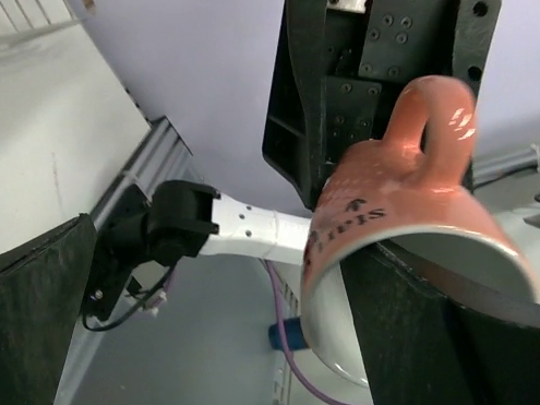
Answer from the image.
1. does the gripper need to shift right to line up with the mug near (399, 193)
yes
